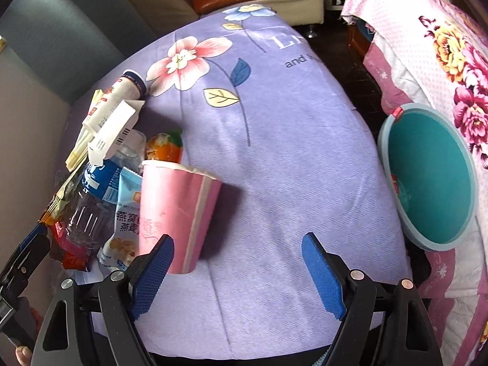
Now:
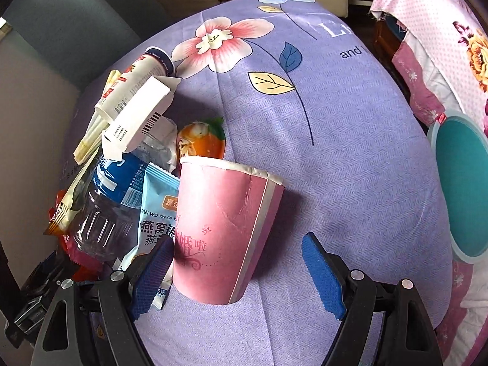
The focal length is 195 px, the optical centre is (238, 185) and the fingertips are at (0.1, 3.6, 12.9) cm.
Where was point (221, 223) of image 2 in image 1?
[172, 209]
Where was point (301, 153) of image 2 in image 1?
[238, 154]
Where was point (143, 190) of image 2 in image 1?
[119, 188]
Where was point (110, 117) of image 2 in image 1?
[94, 131]
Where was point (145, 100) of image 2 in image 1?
[118, 119]
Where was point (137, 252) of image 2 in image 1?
[114, 237]
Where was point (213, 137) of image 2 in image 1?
[172, 145]
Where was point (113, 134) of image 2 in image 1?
[96, 145]
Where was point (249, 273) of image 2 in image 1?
[196, 249]
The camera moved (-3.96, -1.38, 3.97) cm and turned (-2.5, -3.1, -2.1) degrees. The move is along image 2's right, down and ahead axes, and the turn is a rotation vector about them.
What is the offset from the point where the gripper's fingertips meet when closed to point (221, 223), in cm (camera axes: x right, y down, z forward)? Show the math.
Same point in image 1: (172, 209)
Lens distortion: too large to triangulate
Estimated depth ≈ 10.0 cm
Right of the camera = (x − centre x) × depth ÷ focal length = (221 − 238) × 10.0 ÷ 195 = -0.9 cm
Down from the camera = (y − centre y) × depth ÷ focal length = (223 − 185) × 10.0 ÷ 195 = 1.9 cm
Offset = (right, down, depth) − fingertips = (-0.9, 1.9, 10.0) − (0.1, 3.6, 12.9) = (-1.0, -1.7, -2.9) cm
Would closing now pinch that exact spot? no
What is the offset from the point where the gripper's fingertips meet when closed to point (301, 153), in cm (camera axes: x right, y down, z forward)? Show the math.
Same point in image 1: (238, 154)
Lens distortion: small
With the camera's turn undone = (238, 154) rotated by (2.5, 3.1, 2.1) degrees = (250, 145)
Parallax in x = 250 − 301 = -51 px
Pixels from centre = 250 − 238 = 12 px
Depth = (focal length × move right − pixels from centre × move ahead) ÷ parallax = (195 × (-3.96) − 12 × 3.97) ÷ (-51) = (-772.2 − 47.64) ÷ (-51) = -819.84 ÷ (-51) = 16.1 cm
Right of the camera ≈ 5.5 cm
Down from the camera ≈ -2.8 cm
Offset = (right, down, depth) − fingertips = (5.5, -2.8, 16.1) − (0.1, 3.6, 12.9) = (5.4, -6.4, 3.2) cm
Would closing now pinch that exact spot? no
